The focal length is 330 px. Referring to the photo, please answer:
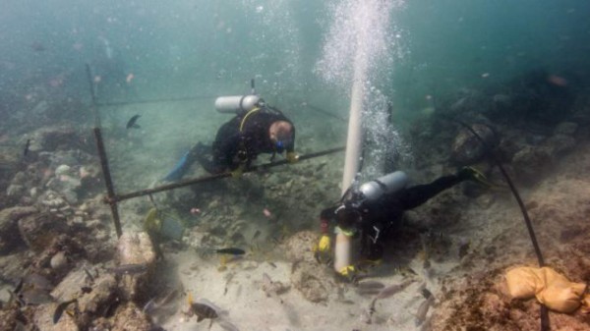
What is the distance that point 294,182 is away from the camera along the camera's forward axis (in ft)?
31.0

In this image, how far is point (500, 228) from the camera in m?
6.34

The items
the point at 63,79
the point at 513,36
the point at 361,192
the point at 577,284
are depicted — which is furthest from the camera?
the point at 513,36

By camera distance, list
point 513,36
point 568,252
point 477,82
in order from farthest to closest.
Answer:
point 513,36 → point 477,82 → point 568,252

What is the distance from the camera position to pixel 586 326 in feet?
10.9

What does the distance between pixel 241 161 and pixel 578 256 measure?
18.4 ft

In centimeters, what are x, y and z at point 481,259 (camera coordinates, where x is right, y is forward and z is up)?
(317, 556, -161)

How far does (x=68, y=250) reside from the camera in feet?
21.0

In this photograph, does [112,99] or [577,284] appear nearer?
[577,284]

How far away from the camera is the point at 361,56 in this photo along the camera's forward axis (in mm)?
13297

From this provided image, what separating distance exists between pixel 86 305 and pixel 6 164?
9363 millimetres

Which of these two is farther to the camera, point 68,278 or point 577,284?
point 68,278

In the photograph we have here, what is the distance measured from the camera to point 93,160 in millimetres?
12383

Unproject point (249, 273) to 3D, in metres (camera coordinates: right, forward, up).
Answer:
(-0.86, 6.13, -2.03)

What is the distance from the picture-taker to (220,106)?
8867 millimetres

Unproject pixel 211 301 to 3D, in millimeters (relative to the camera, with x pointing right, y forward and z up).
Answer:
(-1420, 5590, -2319)

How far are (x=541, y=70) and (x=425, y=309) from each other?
20.2m

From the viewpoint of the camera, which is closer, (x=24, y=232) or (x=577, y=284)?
(x=577, y=284)

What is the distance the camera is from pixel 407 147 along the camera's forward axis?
11.7m

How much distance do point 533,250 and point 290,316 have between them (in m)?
3.94

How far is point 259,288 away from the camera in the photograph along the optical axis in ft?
18.8

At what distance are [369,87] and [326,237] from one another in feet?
17.5

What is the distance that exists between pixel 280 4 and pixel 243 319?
7593 centimetres
